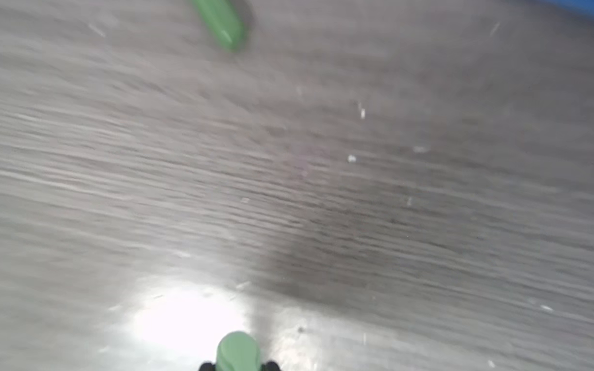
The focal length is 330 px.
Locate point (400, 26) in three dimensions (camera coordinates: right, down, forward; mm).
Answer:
(31, -47, 112)

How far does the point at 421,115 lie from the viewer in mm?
116

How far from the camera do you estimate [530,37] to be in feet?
0.373

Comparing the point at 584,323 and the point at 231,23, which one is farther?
the point at 584,323

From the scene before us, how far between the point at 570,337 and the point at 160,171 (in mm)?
150

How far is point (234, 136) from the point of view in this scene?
116mm

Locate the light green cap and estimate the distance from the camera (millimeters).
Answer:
(236, 353), 83 millimeters

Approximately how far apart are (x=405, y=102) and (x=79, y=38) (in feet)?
0.387

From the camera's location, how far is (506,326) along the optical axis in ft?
0.411

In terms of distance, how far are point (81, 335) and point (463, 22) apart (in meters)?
0.179

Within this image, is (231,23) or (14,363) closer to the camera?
(231,23)

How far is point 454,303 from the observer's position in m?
0.124

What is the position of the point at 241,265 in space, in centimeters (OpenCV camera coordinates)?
(-2.2, 2.9, 12.2)

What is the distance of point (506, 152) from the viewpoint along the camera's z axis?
0.387ft

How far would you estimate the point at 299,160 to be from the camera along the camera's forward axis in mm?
117

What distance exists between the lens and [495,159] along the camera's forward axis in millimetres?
118

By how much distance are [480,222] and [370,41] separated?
2.63 inches
